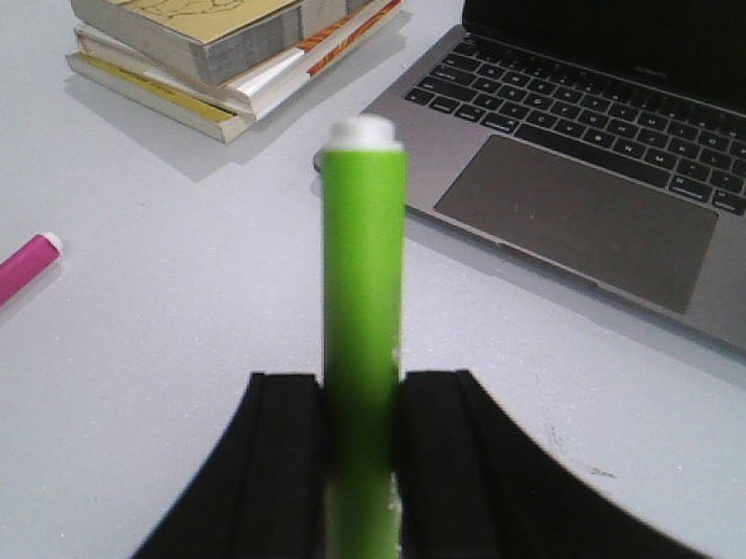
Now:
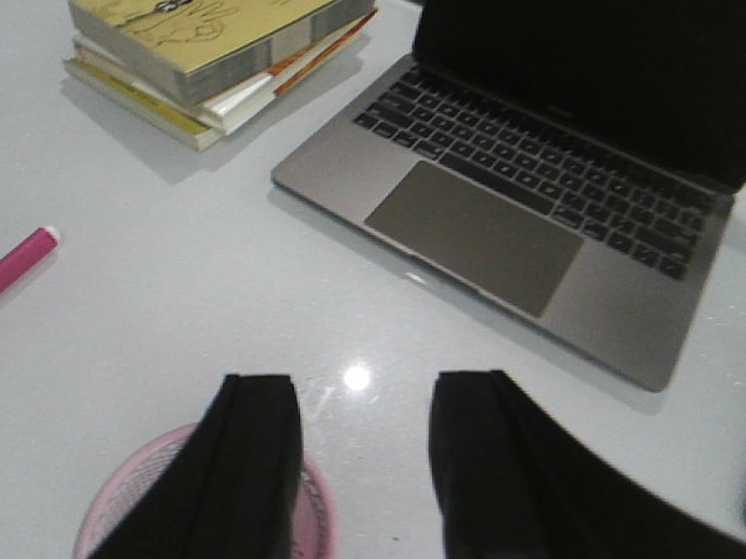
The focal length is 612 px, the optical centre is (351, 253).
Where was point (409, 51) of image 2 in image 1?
[458, 22]
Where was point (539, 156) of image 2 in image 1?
[637, 121]
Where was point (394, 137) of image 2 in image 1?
[455, 112]
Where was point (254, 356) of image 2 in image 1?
hidden
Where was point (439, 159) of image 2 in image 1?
[514, 132]
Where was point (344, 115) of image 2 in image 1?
[392, 91]
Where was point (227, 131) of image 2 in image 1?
[257, 115]
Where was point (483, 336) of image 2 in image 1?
[610, 341]
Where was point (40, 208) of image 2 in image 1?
[40, 215]
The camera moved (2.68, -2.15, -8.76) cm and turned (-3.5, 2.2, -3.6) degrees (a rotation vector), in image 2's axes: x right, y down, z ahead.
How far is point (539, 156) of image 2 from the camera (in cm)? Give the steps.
In image 1: (637, 121)
Lens distortion: small
Without the rotation = (637, 121) rotated by (3.5, -2.2, 3.6) degrees = (621, 102)
Shift in x = 621 - 539 = 82 px
Pixels from centre = 621 - 351 = 270 px
Depth = (focal length · move right - pixels from centre · move ahead) / shift = (612 · 2.68 - 270 · (-8.76)) / 82 = (1640.16 - (-2365.2)) / 82 = 4005.36 / 82 = 48.8 cm
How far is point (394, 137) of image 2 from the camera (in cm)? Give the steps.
In image 1: (455, 112)
Lens distortion: small
Without the rotation = (455, 112) rotated by (3.5, -2.2, 3.6) degrees = (442, 79)
Shift in y = 79 - 137 = -58 px
Pixels from centre = 79 - 253 = -174 px
Depth = (focal length · move down - pixels from centre · move ahead) / shift = (612 · (-2.15) - (-174) · (-8.76)) / (-58) = (-1315.8 - 1524.24) / (-58) = -2840.04 / (-58) = 49.0 cm
